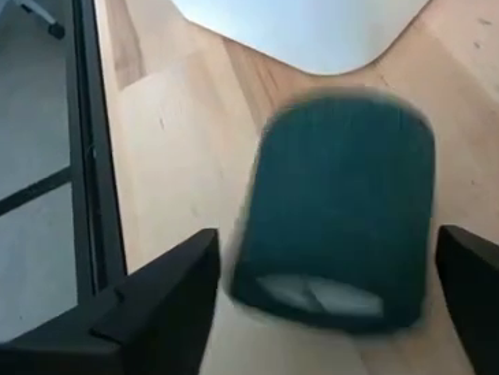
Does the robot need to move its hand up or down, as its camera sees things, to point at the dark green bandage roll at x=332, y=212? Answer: up
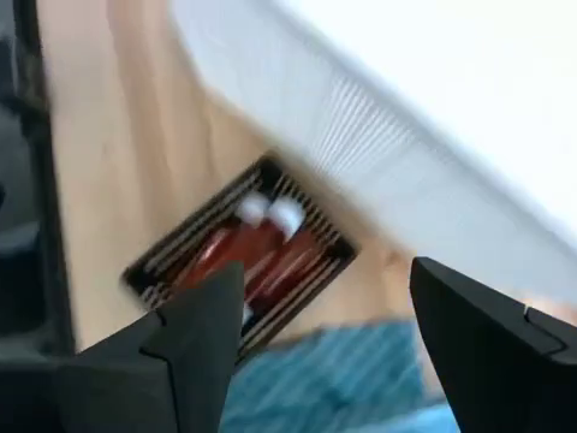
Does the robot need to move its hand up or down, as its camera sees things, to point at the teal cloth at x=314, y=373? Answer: down
